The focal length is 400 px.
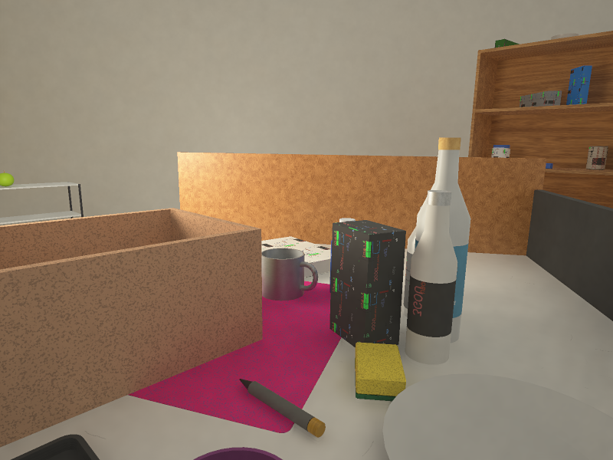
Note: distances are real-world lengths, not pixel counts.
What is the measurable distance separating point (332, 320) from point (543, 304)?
42.5cm

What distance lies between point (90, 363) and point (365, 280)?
1.120ft

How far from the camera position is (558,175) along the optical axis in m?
2.10

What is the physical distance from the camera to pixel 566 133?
6.720 feet

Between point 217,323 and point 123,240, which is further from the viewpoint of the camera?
point 123,240

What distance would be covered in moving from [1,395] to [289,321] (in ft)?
1.28

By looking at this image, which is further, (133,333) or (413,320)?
(413,320)

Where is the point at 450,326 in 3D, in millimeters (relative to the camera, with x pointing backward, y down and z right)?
(-545, 131, 194)

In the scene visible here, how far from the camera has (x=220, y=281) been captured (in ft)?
1.77

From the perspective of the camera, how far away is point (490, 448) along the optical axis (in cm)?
38.9

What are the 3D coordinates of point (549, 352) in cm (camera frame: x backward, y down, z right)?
(-58.4, 17.6, 35.1)

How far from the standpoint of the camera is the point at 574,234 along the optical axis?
0.84 meters

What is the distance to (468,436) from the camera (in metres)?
0.41

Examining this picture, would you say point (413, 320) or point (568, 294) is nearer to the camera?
point (413, 320)

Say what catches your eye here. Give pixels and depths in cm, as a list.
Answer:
- mug (285, 274): 75.3 cm
- sponge (378, 372): 47.4 cm
- box (366, 281): 54.8 cm
- marker (285, 408): 43.0 cm

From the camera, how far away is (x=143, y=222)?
0.71 m

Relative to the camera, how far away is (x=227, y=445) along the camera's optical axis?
1.295ft

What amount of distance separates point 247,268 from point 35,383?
0.27m
